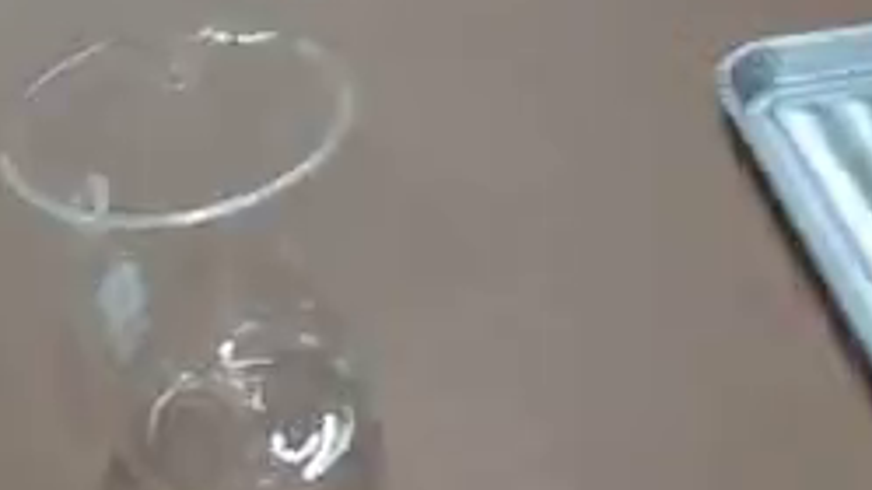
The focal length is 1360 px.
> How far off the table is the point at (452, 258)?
It's 0 millimetres up.
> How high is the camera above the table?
It's 264 millimetres up.
